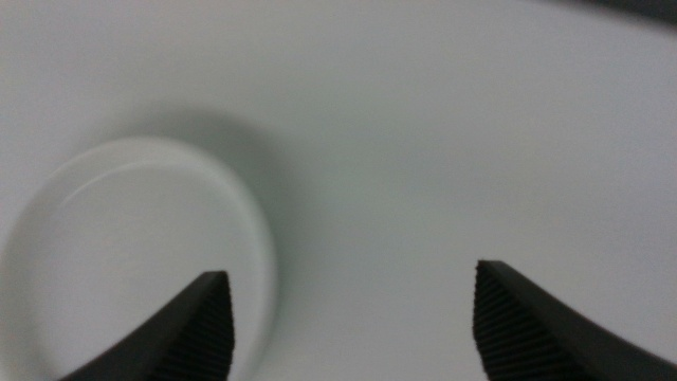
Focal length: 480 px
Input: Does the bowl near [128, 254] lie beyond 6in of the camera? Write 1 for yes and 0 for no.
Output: 1
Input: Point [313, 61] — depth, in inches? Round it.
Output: 13in
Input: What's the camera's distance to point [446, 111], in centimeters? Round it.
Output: 31cm
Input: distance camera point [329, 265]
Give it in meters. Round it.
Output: 0.31m
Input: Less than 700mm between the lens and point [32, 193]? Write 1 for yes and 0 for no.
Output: 1
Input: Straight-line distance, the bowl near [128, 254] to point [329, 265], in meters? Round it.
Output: 0.13m
